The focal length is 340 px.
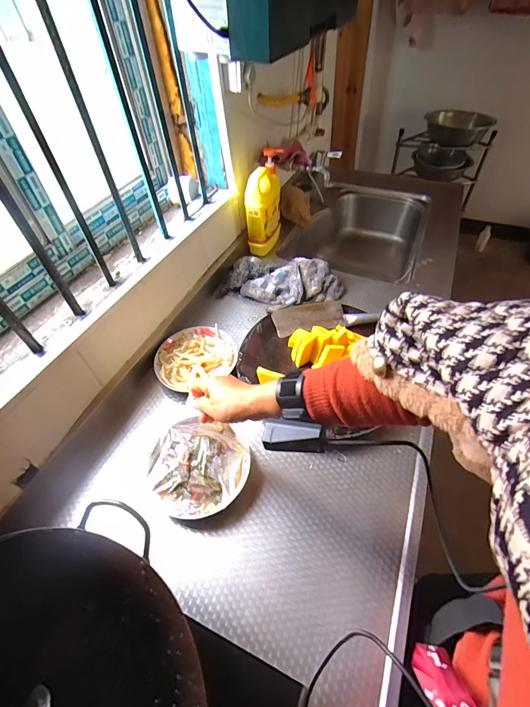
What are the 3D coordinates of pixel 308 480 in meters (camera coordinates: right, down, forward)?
(0.073, 0.212, 0.581)

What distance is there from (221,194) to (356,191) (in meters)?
0.590

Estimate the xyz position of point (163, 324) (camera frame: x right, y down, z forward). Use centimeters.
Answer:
(-22.4, -6.5, 75.8)

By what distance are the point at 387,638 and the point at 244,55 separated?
88.1cm

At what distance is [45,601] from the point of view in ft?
1.350

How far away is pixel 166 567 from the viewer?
1.656ft

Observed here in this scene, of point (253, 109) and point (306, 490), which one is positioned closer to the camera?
point (306, 490)

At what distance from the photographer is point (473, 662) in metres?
0.335

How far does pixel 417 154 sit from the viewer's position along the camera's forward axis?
168.5cm

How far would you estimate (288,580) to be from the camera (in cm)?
49.6

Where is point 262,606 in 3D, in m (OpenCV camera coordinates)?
(-0.002, 0.340, 0.478)

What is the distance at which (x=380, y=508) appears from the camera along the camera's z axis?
1.796 feet

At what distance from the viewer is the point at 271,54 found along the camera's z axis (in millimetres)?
526

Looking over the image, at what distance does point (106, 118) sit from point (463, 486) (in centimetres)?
115.4

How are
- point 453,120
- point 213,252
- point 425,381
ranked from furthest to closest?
point 453,120 > point 213,252 > point 425,381

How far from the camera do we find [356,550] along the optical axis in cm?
51.4

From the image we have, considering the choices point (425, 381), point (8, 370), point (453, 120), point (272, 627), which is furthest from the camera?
point (453, 120)

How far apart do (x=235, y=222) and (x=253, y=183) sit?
0.131 metres

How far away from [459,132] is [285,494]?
73.74 inches

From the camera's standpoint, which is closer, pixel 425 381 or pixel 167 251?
pixel 425 381

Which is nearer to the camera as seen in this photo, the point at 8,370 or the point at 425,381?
the point at 425,381

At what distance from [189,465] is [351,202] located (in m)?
1.094

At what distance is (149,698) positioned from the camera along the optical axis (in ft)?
1.204
